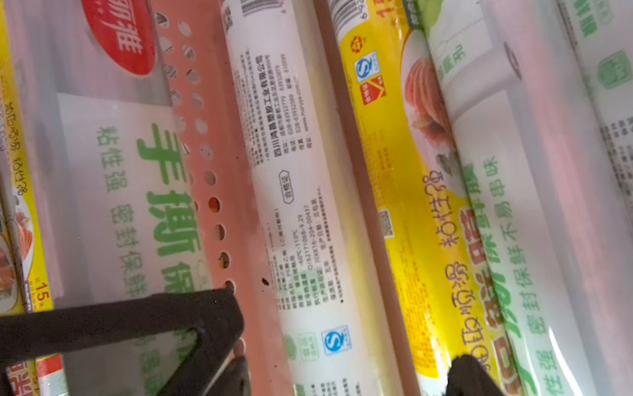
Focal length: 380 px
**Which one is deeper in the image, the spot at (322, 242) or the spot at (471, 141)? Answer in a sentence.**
Of the spot at (471, 141) and the spot at (322, 242), the more remote from the camera is the spot at (322, 242).

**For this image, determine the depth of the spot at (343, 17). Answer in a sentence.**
From the viewpoint of this photo, the spot at (343, 17) is 0.161 m away.

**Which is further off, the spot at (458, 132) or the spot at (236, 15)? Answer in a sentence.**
Depth comparison of the spot at (458, 132) and the spot at (236, 15): the farther is the spot at (236, 15).

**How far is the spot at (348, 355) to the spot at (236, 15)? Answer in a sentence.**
The 3D distance between the spot at (348, 355) and the spot at (236, 15) comes to 0.150 m.

